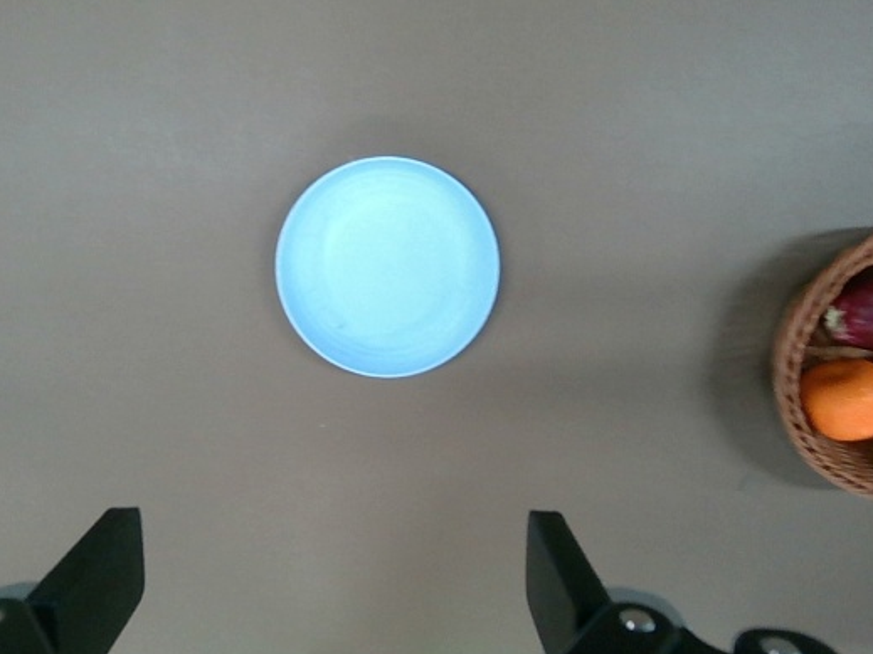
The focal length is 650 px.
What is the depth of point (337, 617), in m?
0.66
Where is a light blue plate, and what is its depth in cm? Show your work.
Pixel: (387, 249)
Endpoints: (276, 267), (498, 267)
Apparent size = 498 − 276 = 222 px
True size ≈ 19.9 cm
Distance = focal length × true size / apparent size = 650 × 19.9 / 222 = 58.3 cm
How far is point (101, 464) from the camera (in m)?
0.65
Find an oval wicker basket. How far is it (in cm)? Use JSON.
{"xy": [865, 468], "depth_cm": 57.3}
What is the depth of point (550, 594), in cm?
12.7
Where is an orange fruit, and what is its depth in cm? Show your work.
Pixel: (850, 397)
Endpoints: (850, 358), (850, 439)
Apparent size = 439 − 358 = 81 px
True size ≈ 6.8 cm
Distance = focal length × true size / apparent size = 650 × 6.8 / 81 = 54.6 cm
